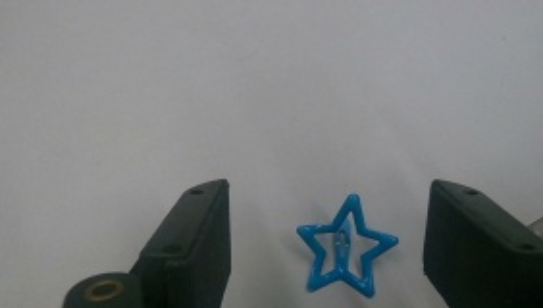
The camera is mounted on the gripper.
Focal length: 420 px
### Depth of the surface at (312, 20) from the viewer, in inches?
7.0

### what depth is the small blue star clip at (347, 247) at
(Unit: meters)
0.129

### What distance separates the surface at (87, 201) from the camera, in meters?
0.130

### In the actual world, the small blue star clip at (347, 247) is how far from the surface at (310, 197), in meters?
0.020

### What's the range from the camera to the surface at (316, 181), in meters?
0.141

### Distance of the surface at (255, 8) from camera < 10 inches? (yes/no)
yes

